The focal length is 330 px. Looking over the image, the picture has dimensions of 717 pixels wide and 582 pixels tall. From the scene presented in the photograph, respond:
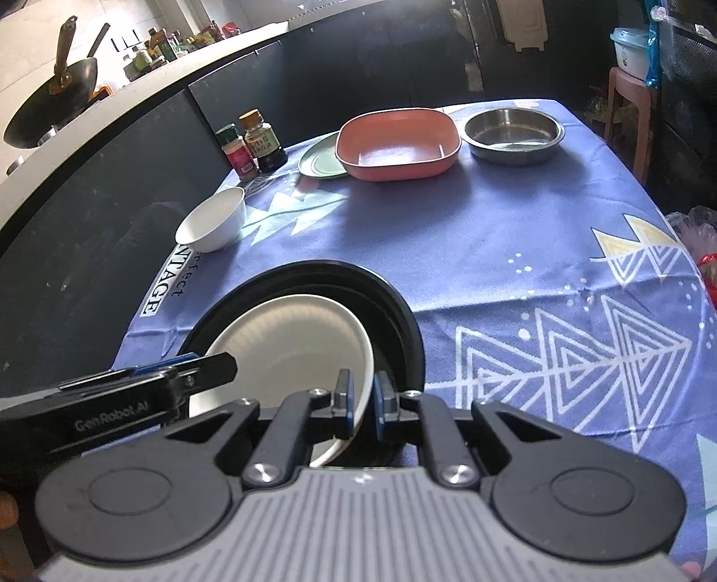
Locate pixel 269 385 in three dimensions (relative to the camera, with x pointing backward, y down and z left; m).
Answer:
(-0.194, 0.054, 0.056)

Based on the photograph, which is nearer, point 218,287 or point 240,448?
point 240,448

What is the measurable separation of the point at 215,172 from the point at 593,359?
80.7 cm

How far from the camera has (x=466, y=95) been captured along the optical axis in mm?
1236

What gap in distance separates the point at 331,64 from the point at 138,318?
1352 millimetres

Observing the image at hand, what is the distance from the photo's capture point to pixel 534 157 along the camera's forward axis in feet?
0.95

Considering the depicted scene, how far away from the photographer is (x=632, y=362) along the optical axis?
0.494 ft

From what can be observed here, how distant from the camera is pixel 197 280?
36.0 cm

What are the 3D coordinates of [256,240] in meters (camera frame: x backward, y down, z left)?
(-0.367, -0.066, 0.120)

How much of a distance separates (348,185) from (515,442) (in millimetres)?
359

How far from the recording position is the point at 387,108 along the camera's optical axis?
1.35m

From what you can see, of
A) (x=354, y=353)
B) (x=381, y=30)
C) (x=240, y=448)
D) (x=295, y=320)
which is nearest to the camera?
(x=240, y=448)

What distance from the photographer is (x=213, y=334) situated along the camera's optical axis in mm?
222

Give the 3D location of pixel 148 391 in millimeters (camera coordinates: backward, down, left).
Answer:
(-115, 39, 88)

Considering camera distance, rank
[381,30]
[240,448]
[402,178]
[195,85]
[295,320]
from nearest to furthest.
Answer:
1. [240,448]
2. [295,320]
3. [402,178]
4. [195,85]
5. [381,30]

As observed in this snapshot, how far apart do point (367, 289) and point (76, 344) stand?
0.48 meters

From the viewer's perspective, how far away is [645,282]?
17.3 centimetres

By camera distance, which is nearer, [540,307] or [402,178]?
[540,307]

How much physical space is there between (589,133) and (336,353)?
0.40m

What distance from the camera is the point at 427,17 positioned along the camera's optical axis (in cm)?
97.8

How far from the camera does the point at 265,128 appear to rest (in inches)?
18.06

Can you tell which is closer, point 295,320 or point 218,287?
point 295,320

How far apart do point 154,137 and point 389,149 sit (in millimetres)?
490
